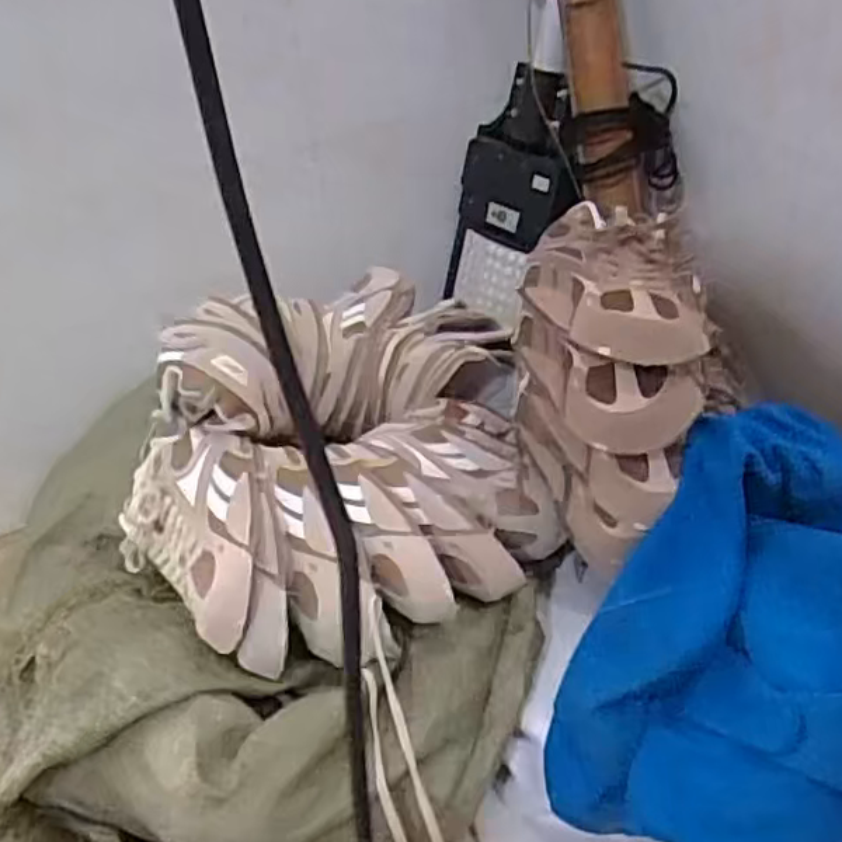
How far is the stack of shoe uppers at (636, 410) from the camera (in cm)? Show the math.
Edges: (555, 222), (654, 524)
Real span ~ 28.6 cm
Span in the image = sqrt((654 - 555)**2 + (524 - 222)**2) = 318 px
Focal length ~ 870 px
Depth = focal length * real span / span in the image = 870 * 28.6 / 318 = 78.2 cm
